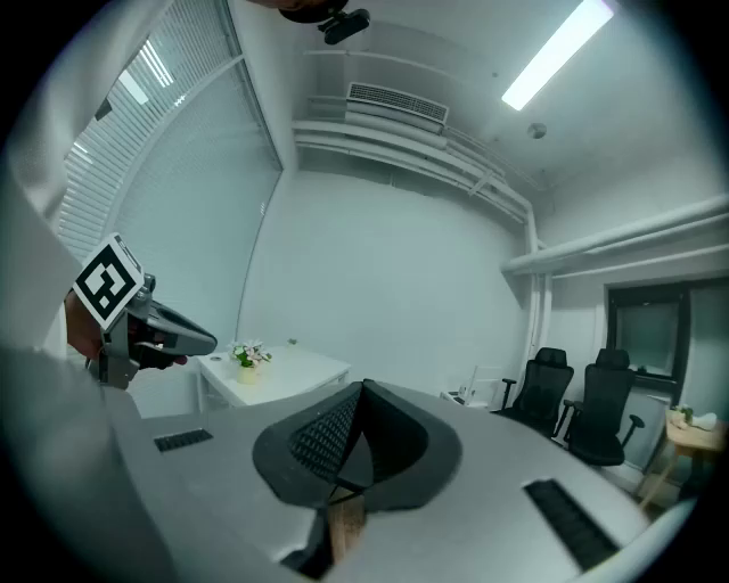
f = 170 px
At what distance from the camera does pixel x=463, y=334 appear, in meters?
Looks like 1.794 meters.
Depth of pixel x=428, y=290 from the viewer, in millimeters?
I'd say 1782 millimeters.
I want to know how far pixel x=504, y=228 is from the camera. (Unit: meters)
Its depth is about 2.061 meters.
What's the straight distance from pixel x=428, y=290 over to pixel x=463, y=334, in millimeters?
I'd say 663 millimeters.
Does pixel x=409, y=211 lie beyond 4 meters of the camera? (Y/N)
N.
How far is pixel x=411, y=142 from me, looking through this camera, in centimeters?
The depth is 131.2 centimeters.
